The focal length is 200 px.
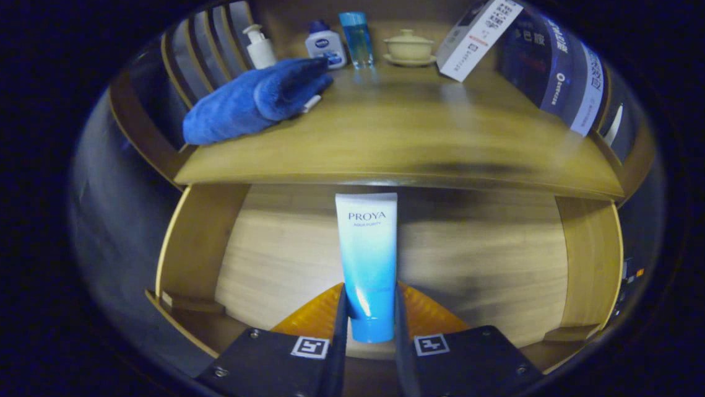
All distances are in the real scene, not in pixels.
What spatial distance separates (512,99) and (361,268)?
283 millimetres

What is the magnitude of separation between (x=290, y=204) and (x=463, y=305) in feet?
0.873

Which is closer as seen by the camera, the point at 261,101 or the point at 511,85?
the point at 261,101

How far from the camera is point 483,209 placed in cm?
22.1

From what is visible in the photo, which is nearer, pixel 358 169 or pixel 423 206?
pixel 358 169

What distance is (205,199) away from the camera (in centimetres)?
22.0

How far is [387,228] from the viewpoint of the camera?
0.374 feet

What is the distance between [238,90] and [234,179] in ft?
0.339

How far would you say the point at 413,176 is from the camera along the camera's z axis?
124 mm

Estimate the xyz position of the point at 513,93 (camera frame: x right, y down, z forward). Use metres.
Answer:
(0.218, -0.179, 0.177)

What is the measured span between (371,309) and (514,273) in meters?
0.186

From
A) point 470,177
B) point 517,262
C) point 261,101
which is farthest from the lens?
point 517,262

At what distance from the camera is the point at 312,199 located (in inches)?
11.09

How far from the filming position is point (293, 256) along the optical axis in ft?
0.780

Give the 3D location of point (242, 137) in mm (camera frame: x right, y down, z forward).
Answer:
(-129, -82, 203)

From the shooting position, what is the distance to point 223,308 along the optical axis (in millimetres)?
204

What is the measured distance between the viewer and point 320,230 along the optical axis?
0.251 metres

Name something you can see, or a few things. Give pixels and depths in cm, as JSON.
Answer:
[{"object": "open drawer", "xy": [280, 251], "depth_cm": 24.4}, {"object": "table", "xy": [403, 140], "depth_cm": 14.5}, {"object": "blue tube", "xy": [368, 257], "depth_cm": 11.5}]
